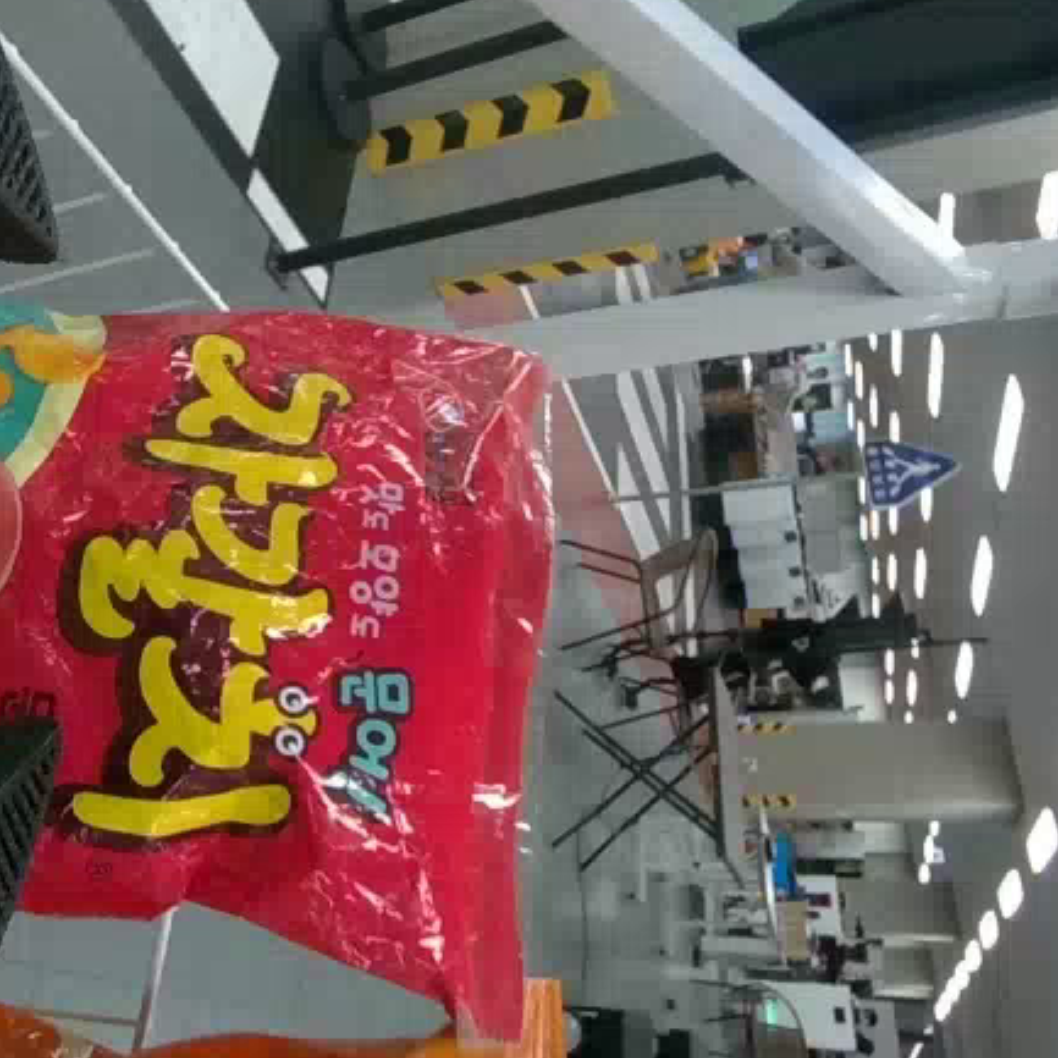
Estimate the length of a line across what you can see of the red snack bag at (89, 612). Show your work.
Actual size ≈ 14.4 cm
Edges: (55, 911), (123, 316)
Size in pixels = √((123 − 55)² + (911 − 316)²) = 599 px
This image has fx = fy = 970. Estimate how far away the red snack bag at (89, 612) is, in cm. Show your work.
Depth = focal length × actual size ÷ size in pixels = 970 × 14.4 ÷ 599 = 23.3 cm
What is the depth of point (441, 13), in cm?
297.3
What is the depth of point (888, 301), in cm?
26.1
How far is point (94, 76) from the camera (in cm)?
184.3
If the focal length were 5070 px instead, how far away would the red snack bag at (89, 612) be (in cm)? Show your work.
Depth = focal length × actual size ÷ size in pixels = 5070 × 14.4 ÷ 599 = 121.9 cm
